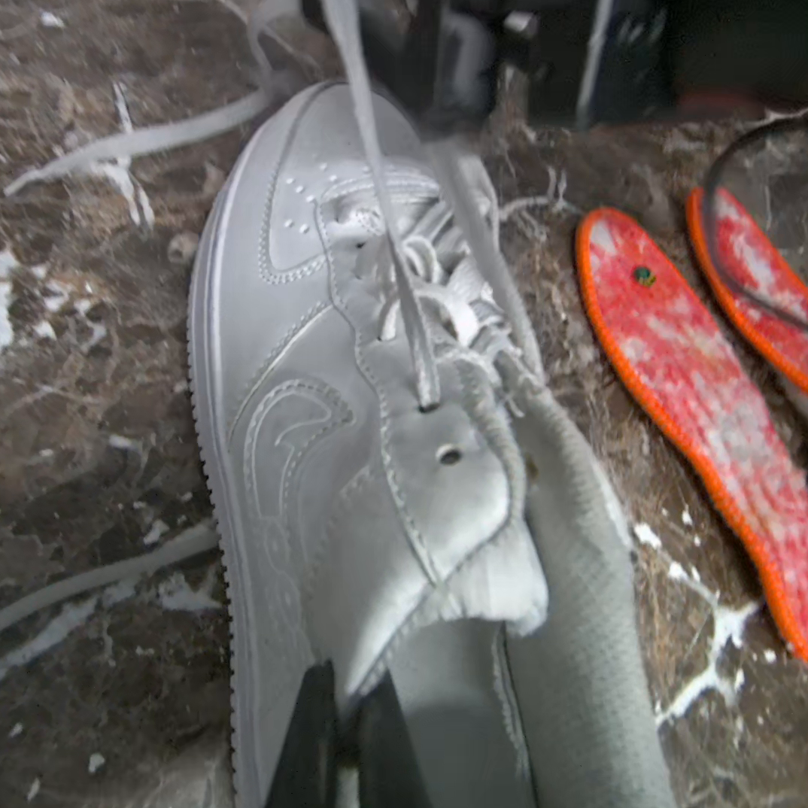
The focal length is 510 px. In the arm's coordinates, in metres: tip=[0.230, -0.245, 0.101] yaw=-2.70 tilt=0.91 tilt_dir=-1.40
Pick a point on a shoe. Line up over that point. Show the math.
Shoe: pixel (290, 348)
Where the gripper would land: (251, 660)
Gap right in the picture ≈ -0.007 m, ignoring height (the point only appears right of the landing spot because of the viewpoint)
Gap up in the picture ≈ 0.074 m
Picture right, in the arm's axes = (cos(yaw), sin(yaw)) = (cos(-2.70), sin(-2.70)) = (-0.904, -0.427)
Picture up, in the arm's axes = (-sin(yaw), cos(yaw)) = (0.427, -0.904)
Move = gap right × picture right + gap up × picture up = -0.007 × (-0.904, -0.427) + 0.074 × (0.427, -0.904) = (0.038, -0.064) m
Goal = tip + move = (0.230, -0.245) + (0.038, -0.064) = (0.268, -0.309) m
Distance to move = √(0.038² + (-0.064)²) = 0.074 m
Lined up before moving (within 0.02 m)? 0.074 ≥ 0.02, so no
